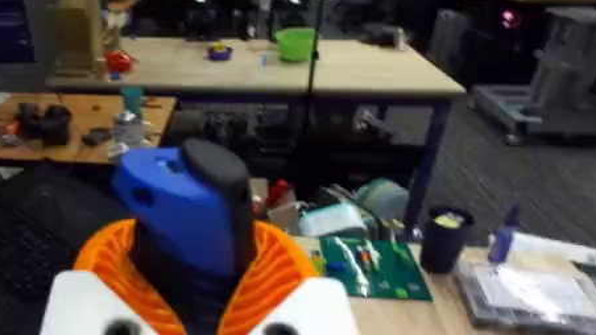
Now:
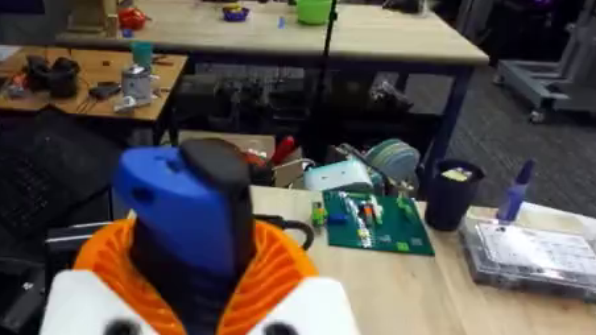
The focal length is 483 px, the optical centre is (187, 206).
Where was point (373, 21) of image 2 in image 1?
[352, 56]
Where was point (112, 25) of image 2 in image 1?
[100, 69]
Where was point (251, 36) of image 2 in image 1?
[235, 75]
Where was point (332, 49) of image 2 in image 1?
[315, 87]
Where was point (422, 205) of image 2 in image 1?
[416, 249]
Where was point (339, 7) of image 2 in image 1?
[320, 45]
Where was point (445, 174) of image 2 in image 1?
[436, 220]
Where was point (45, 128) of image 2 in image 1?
[42, 182]
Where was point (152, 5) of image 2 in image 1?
[138, 47]
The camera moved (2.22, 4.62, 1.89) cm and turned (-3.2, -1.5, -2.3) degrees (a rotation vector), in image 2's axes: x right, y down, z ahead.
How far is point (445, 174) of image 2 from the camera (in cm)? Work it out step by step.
In image 1: (436, 220)
Lens distortion: small
With the camera's turn undone = (436, 220) rotated by (3.2, 1.5, 2.3) degrees = (452, 203)
Disparity in y = 203 − 174 = 29 px
Pixels from centre = 203 − 206 = -3 px
Depth = (focal length × move down − pixels from centre × move ahead) / disparity = (483 × 4.62 − (-3) × 1.89) / 29 = (2231.46 − (-5.67)) / 29 = 2237.13 / 29 = 77.1 cm
